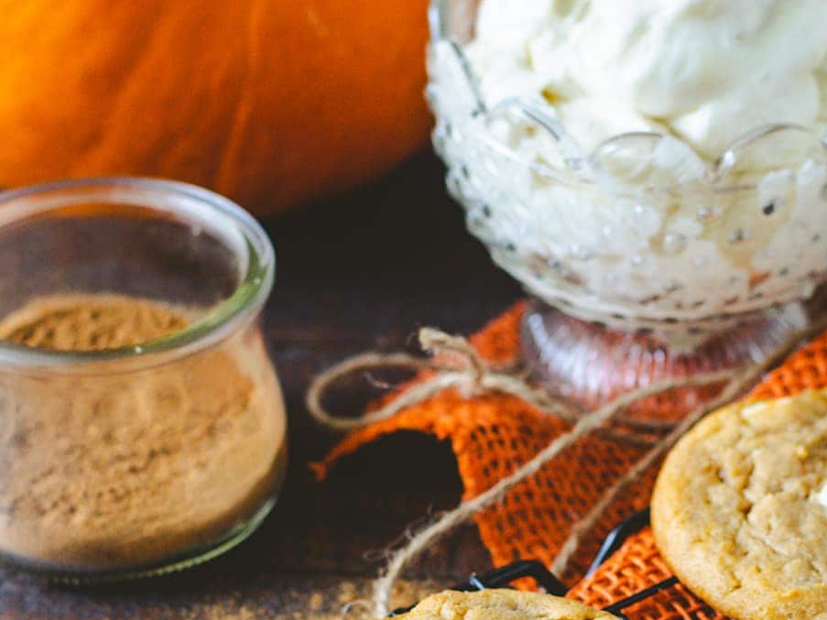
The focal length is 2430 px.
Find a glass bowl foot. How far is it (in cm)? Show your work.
Position in the image: (645, 355)
Endpoints: (526, 365), (806, 326)
Size in pixels = √((806 - 526)² + (365 - 326)²) = 283 px
True size ≈ 6.7 cm
Depth = focal length × true size / size in pixels = 2430 × 6.7 / 283 = 57.5 cm
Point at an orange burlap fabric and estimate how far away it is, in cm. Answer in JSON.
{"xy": [598, 462], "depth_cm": 54.6}
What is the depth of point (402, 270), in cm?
61.2
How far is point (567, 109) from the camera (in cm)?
51.9
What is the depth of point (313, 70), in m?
0.59
